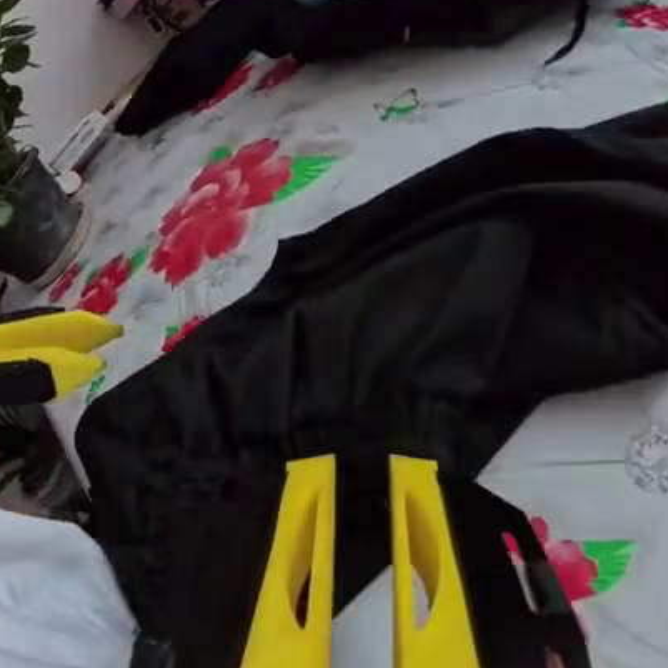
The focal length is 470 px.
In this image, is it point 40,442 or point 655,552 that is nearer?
point 655,552

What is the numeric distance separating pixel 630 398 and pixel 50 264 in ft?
2.93

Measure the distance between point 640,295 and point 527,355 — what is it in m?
0.07

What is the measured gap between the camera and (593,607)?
175 millimetres

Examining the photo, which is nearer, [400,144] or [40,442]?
[400,144]

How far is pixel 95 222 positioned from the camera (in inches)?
32.51

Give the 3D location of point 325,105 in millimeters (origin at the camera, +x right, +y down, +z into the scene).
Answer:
(-10, -283, 560)

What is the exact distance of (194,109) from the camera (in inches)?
32.88

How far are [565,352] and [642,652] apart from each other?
15.6cm

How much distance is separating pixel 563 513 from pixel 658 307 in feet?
0.41

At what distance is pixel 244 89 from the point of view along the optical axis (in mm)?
744

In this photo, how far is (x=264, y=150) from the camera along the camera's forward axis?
0.57 metres

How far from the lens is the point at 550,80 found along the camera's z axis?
394 mm

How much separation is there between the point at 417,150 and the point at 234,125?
36.5 cm

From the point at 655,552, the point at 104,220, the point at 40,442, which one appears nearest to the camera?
the point at 655,552

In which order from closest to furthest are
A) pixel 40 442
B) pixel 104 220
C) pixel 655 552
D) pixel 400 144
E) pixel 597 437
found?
pixel 655 552
pixel 597 437
pixel 400 144
pixel 104 220
pixel 40 442

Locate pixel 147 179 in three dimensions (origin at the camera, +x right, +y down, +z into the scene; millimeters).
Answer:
(-312, -279, 770)

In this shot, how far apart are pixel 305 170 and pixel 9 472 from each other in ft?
3.74

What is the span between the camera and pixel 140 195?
2.450 ft

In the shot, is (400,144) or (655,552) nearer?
(655,552)

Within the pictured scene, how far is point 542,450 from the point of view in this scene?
9.08 inches

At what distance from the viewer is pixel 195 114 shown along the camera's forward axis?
0.81 metres

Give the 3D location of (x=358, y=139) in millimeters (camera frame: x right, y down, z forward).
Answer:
(25, -204, 480)
